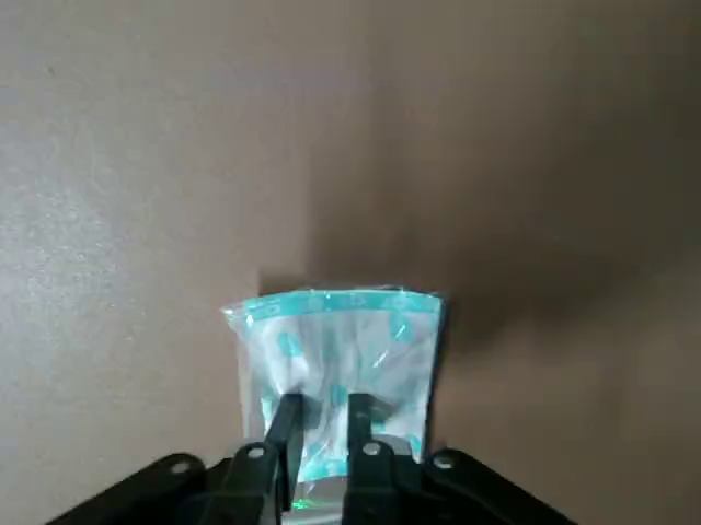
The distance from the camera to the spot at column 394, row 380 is 14.3 centimetres.
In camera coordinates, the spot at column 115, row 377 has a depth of 15.2 centimetres.
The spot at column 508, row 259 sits 13.5 centimetres from the camera.
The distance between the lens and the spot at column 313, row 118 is 11.3 centimetres.
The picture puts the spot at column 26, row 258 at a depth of 13.0 centimetres.
